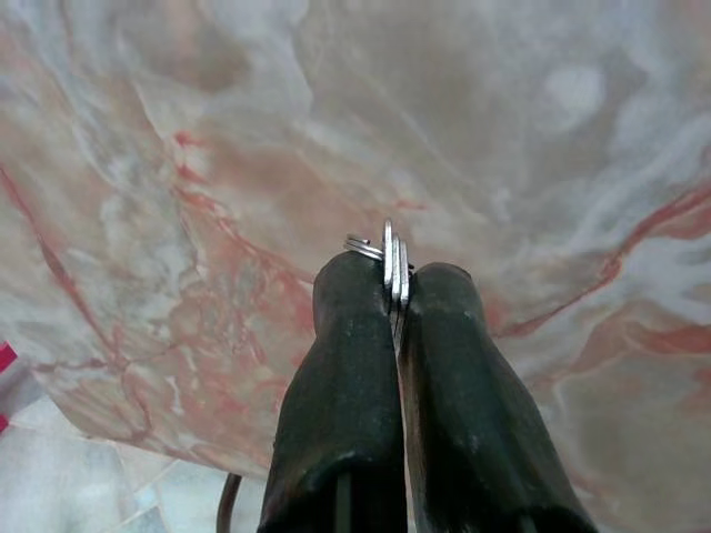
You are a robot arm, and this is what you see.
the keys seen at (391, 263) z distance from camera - 3.6 inches
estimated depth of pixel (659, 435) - 13.0 inches
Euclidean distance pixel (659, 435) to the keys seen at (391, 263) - 13.6 inches
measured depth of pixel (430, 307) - 3.2 inches
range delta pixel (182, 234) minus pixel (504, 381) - 9.8 inches
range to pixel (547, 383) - 12.7 inches
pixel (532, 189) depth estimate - 9.1 inches
